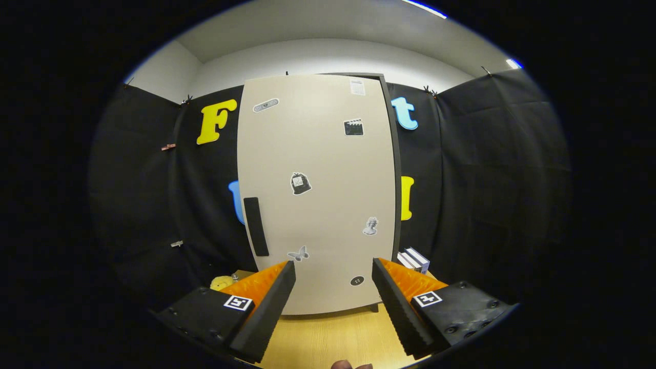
Question: Does the camera see the shoe cabinet at (318, 194) at a greater distance than pixel (233, 176)?
A: Yes
B: No
Answer: B

Question: Does the camera see the dark vertical handle at (255, 226) at a greater distance than pixel (352, 238)?
A: No
B: Yes
Answer: A

Question: Does the camera see pixel (329, 190) at a greater distance than pixel (211, 109)?
A: Yes
B: No
Answer: B

Question: Does the camera see pixel (443, 150) at a greater distance than pixel (326, 108)?
A: Yes
B: No
Answer: A

Question: What's the camera depth reading for pixel (431, 251)?
A: 631 mm
B: 1032 mm
Answer: B

